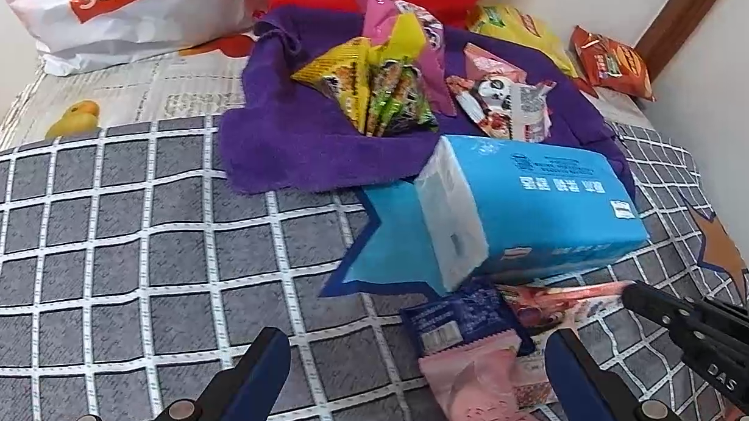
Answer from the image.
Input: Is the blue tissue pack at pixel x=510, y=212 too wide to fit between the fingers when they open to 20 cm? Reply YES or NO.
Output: NO
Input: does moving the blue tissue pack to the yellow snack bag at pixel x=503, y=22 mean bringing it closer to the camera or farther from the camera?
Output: Farther
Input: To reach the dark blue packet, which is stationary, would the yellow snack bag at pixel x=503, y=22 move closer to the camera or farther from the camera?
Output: Closer
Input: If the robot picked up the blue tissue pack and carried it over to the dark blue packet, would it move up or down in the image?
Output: Down
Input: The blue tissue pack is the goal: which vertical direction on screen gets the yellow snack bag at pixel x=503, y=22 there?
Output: Down
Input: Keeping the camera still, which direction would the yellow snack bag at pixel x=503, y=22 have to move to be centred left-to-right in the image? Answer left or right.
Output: Left
